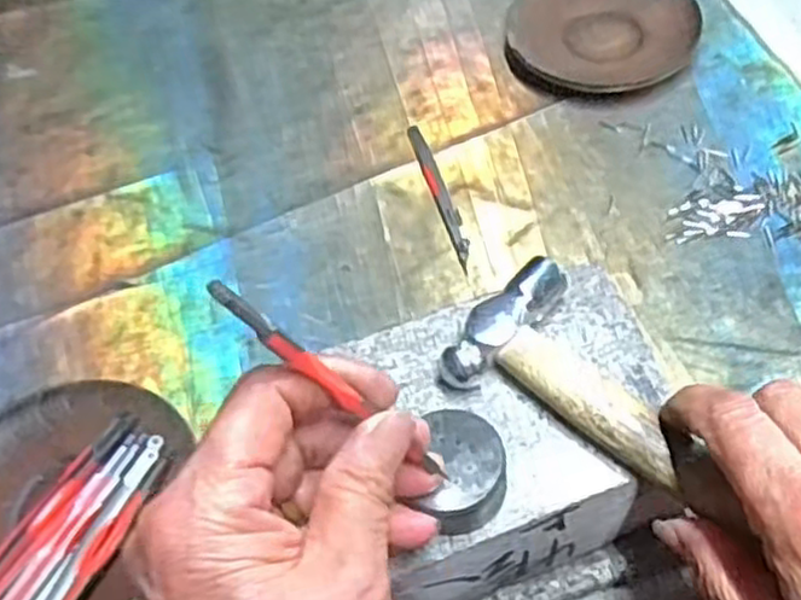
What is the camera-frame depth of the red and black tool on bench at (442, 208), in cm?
45.7
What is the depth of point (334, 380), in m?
0.23
